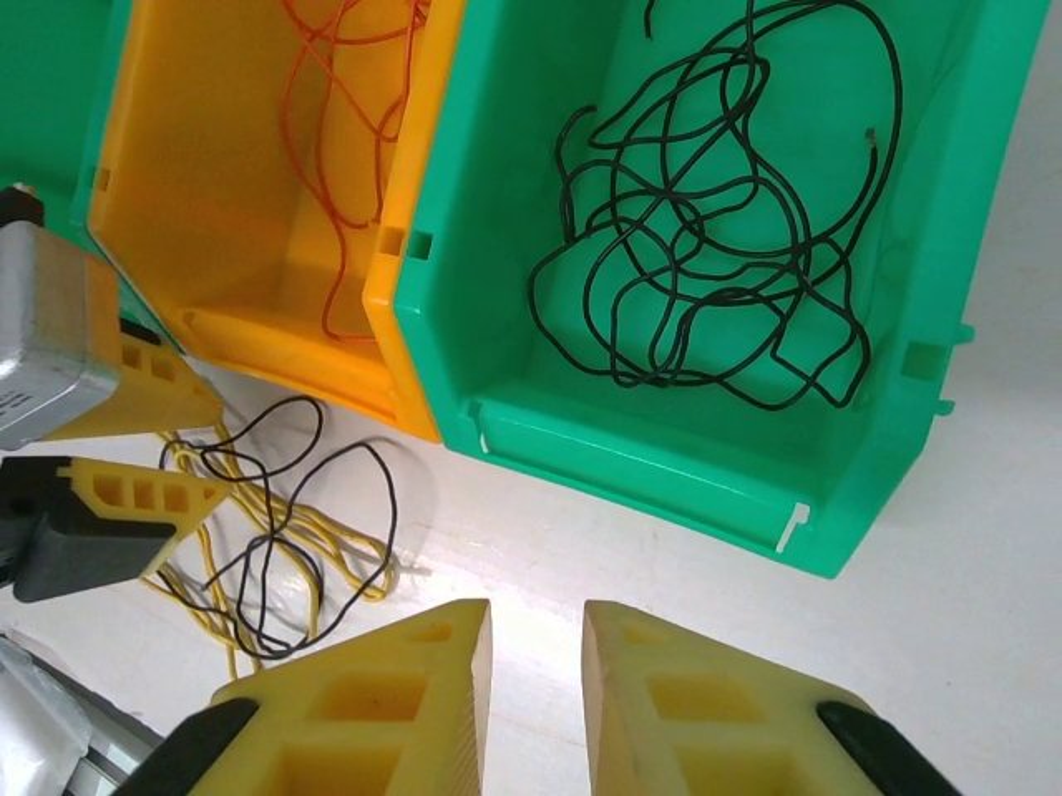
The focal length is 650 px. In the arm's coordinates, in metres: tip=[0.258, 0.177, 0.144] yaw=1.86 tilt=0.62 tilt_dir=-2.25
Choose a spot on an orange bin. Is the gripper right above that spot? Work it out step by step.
Orange bin: pixel (204, 211)
Going straight down, the gripper lands at: (663, 527)
Offset right in the image ≈ -0.164 m
Offset up in the image ≈ 0.105 m
Image right, in the arm's axes = (cos(yaw), sin(yaw)) = (cos(1.86), sin(1.86)) = (-0.285, 0.958)
Image up, in the arm's axes = (-sin(yaw), cos(yaw)) = (-0.958, -0.285)
Move = offset right * image right + offset up * image up = -0.164 * (-0.285, 0.958) + 0.105 * (-0.958, -0.285) = (-0.054, -0.187) m
Target = tip + move = (0.258, 0.177) + (-0.054, -0.187) = (0.204, -0.010) m
Distance to move = sqrt((-0.054)^2 + (-0.187)^2) = 0.195 m
Lined up (within 0.02 m)? 0.195 >= 0.02, so no
